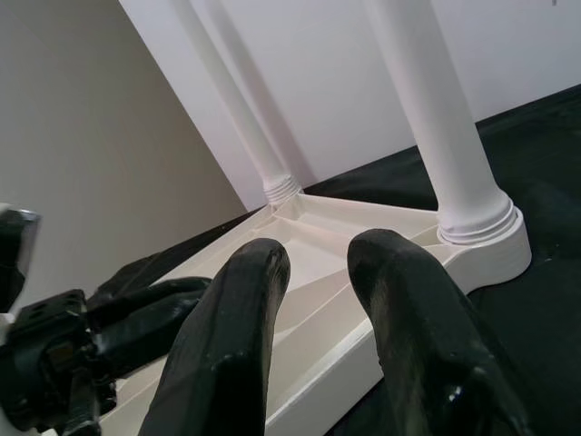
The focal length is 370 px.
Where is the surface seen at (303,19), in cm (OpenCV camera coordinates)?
(1.5, -25.2, 47.9)

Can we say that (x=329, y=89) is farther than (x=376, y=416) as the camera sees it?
Yes

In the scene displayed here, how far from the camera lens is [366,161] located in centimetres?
52.7

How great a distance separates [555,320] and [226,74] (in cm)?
39.5

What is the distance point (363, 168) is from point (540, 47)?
0.803 ft

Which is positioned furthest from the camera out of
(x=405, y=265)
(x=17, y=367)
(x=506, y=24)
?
(x=506, y=24)

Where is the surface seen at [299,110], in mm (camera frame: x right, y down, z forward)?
(10, -149, 535)

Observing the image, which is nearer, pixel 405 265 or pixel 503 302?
pixel 405 265

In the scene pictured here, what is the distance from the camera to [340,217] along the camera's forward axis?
0.404 m

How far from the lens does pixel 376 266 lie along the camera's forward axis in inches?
3.27

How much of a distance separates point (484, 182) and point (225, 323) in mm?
209

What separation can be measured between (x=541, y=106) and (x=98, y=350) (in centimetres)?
49.0

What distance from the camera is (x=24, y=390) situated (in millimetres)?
161

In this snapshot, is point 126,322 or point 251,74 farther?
point 251,74

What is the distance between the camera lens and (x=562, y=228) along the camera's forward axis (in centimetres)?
23.1

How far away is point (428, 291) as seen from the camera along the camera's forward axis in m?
0.066

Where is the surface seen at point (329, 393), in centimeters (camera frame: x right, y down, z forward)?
(2.0, 9.6, 19.5)

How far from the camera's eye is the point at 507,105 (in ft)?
1.418

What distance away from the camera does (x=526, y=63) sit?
40.8 cm

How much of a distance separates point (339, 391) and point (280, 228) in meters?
0.294

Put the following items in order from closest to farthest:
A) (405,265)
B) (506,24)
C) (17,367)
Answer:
(405,265), (17,367), (506,24)

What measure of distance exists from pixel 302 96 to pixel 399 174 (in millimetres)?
183

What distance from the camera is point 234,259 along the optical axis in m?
0.079
